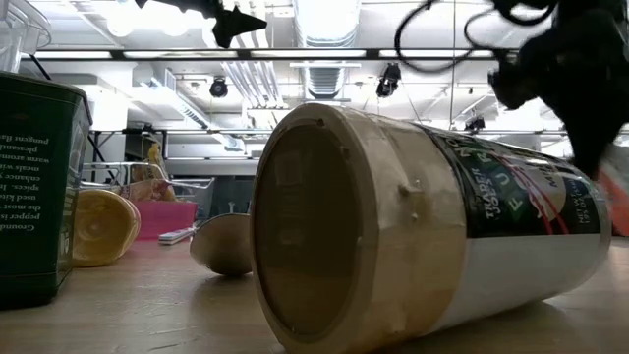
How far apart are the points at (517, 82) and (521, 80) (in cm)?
0.4
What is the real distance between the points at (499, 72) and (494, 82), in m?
0.019
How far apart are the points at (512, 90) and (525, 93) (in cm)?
2.0
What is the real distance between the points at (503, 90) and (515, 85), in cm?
1.2
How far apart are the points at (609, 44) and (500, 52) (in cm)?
11.4
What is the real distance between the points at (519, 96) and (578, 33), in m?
0.124
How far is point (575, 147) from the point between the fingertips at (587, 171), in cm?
2.4
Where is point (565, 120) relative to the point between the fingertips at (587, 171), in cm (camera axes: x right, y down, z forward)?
-1.7, -4.7, 0.3
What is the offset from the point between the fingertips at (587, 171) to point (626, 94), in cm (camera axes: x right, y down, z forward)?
1.6, -6.5, -2.1
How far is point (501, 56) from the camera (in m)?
0.332
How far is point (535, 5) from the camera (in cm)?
31.2
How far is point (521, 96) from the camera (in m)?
0.358
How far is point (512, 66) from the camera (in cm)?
32.2
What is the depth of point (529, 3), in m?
0.311
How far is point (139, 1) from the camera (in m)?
0.532
